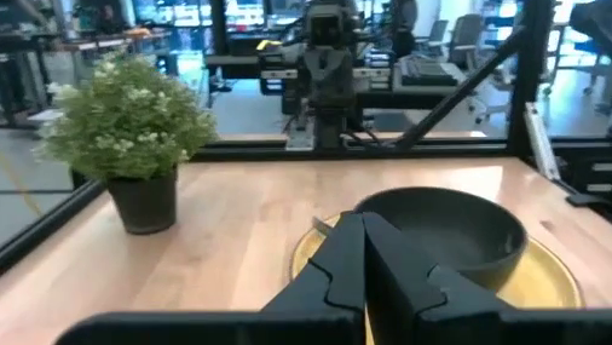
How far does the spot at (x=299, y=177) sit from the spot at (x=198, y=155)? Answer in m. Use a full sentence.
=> distance from the spot at (x=198, y=155) to the spot at (x=299, y=177) is roughly 0.215 m
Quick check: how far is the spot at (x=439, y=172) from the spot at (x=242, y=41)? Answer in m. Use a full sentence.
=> Measured point to point, the spot at (x=439, y=172) and the spot at (x=242, y=41) are 0.755 m apart.
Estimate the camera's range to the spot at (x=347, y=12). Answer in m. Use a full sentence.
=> From where the picture was taken, the spot at (x=347, y=12) is about 0.515 m away.
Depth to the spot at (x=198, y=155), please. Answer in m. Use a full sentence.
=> In camera coordinates, the spot at (x=198, y=155) has a depth of 0.762 m.
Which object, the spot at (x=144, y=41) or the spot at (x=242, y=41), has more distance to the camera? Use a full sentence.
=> Of the two, the spot at (x=144, y=41) and the spot at (x=242, y=41), the farther is the spot at (x=144, y=41).
